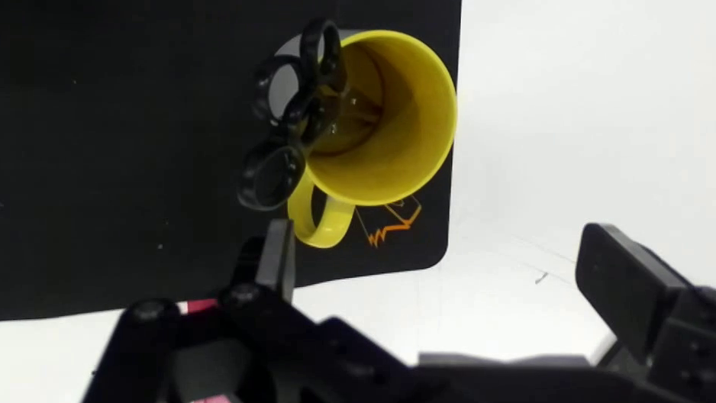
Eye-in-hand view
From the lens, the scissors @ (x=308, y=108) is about 206 millimeters away.
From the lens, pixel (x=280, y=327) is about 100 millimeters away.
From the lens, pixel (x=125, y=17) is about 283 millimeters away.
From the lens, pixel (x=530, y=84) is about 366 millimeters away.
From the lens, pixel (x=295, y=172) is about 210 millimeters away.
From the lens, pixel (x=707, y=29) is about 390 millimeters away.
